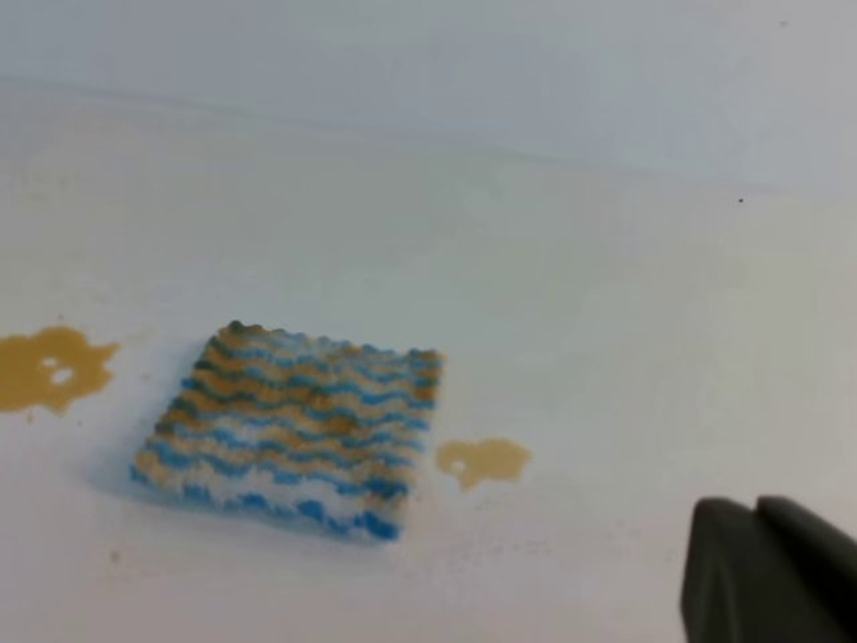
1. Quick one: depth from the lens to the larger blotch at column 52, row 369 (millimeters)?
347 millimeters.
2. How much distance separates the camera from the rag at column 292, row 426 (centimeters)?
33.0 centimeters.
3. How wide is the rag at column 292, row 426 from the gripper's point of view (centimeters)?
10.3 centimeters.
